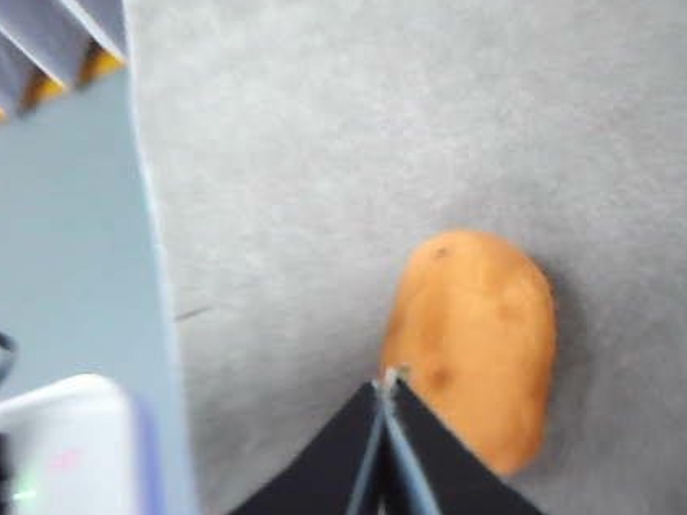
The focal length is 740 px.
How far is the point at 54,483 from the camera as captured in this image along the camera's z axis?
339mm

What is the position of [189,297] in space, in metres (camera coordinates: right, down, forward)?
(-0.071, 0.019, 0.348)

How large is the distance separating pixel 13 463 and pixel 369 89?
240 millimetres

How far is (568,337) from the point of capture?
10.92 inches

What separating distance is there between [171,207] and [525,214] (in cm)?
17.5

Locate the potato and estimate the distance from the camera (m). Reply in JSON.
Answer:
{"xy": [474, 343], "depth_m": 0.235}

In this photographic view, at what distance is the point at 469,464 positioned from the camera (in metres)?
0.10

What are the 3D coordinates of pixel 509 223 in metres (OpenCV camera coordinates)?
(0.069, -0.014, 0.304)

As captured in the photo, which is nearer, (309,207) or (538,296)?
(538,296)

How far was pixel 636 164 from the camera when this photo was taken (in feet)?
0.97

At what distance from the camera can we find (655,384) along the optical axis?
260mm

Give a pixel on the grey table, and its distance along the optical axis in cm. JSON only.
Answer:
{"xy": [640, 79], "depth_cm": 30.9}

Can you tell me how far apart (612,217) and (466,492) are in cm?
22.5

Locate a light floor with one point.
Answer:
(18, 276)

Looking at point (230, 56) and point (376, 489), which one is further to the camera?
point (230, 56)

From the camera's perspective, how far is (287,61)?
15.16 inches

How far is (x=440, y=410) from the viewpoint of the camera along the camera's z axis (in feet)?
0.76

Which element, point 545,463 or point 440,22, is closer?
point 545,463

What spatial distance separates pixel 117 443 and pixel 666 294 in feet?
0.78

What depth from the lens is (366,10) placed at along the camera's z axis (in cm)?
38.0
